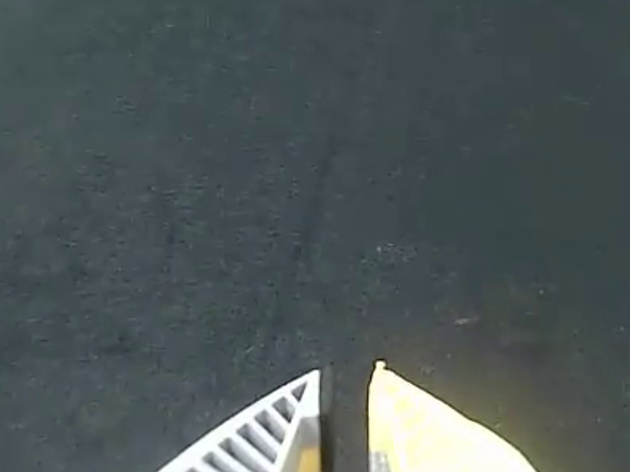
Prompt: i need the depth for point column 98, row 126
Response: The depth is 33.0 cm.

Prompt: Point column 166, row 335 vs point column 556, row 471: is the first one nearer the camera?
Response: No

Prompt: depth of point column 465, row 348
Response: Approximately 24.2 cm.

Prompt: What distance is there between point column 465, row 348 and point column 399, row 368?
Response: They're about 2.5 cm apart.

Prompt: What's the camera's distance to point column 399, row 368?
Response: Close to 23.8 cm.

